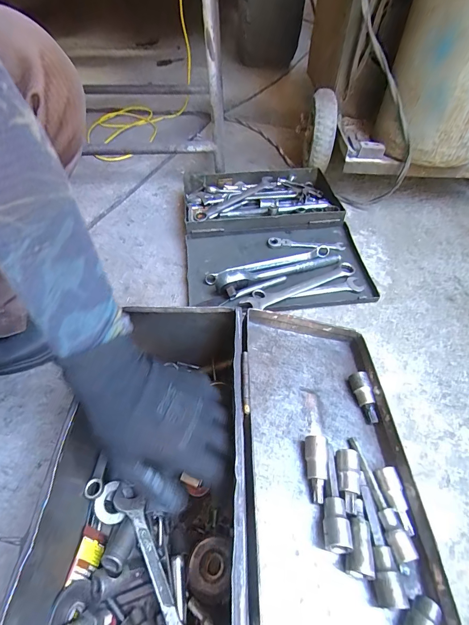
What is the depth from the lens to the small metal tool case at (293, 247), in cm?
68.0
